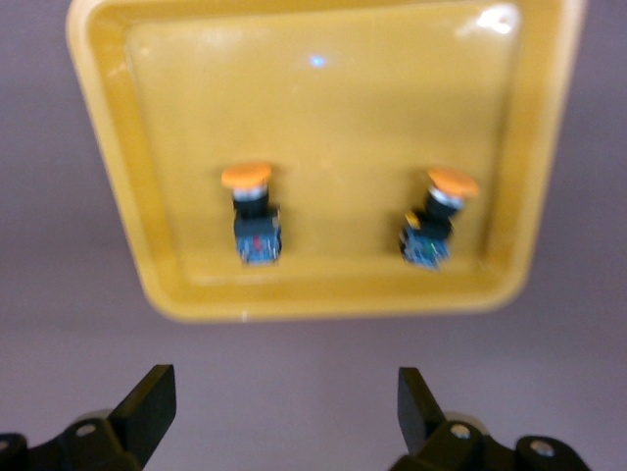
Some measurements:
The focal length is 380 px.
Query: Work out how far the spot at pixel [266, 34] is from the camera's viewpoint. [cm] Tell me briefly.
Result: The depth of the spot at pixel [266, 34] is 27.0 cm.
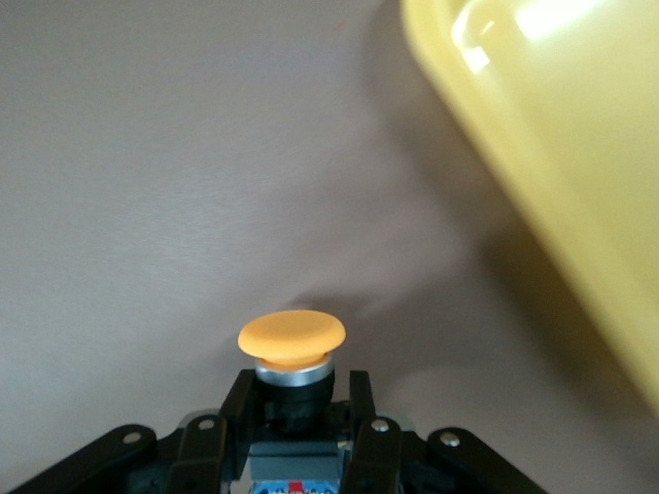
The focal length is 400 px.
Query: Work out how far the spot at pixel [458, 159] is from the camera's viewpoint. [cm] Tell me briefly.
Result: The depth of the spot at pixel [458, 159] is 17.5 cm.
